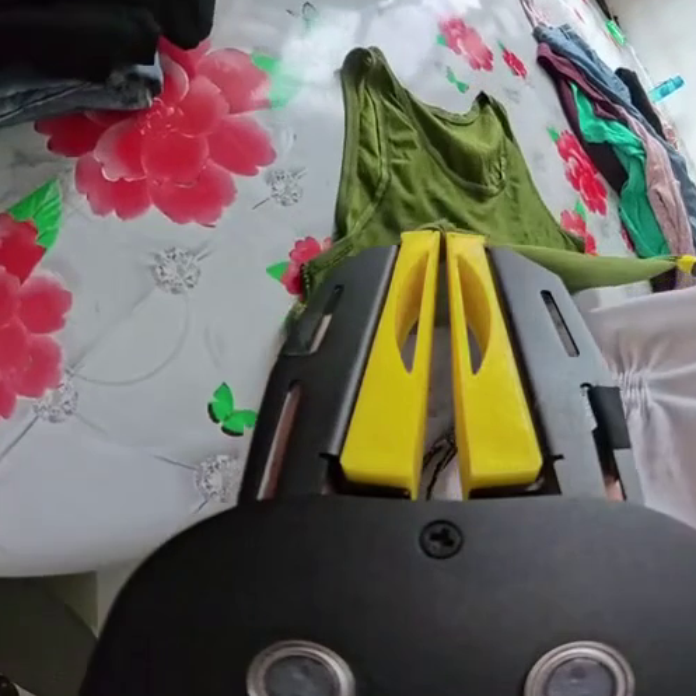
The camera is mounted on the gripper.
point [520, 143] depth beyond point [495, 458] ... 46.3 cm
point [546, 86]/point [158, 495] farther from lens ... Point [546, 86]
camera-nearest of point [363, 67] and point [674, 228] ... Point [363, 67]
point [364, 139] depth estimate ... 36.2 cm
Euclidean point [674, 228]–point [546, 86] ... 45.3 cm
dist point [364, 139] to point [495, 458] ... 37.4 cm
